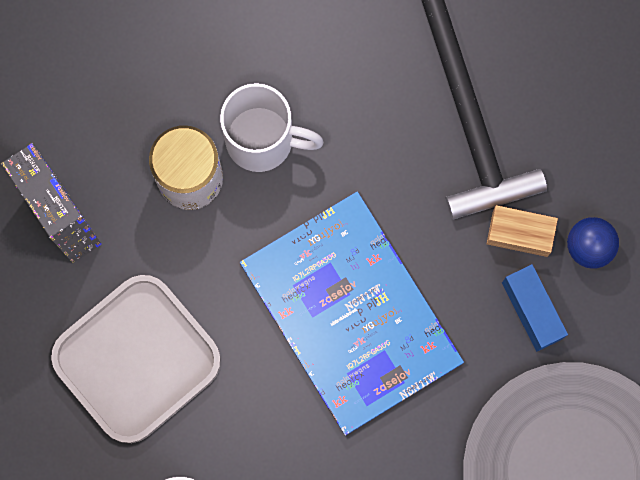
Estimate how far from the lens the tray at (136, 359) is. Give it in m. A rough figure will do. Answer in JSON.
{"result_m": 2.0}

Can you tell how far the block at (522, 231) is from the camera? Give it in m. A rough figure will do. Answer in JSON.
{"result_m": 2.0}

How far is the mug at (261, 128) located from the spot at (619, 137)? Give it in m. A rough figure will do. Answer in JSON.
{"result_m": 0.4}

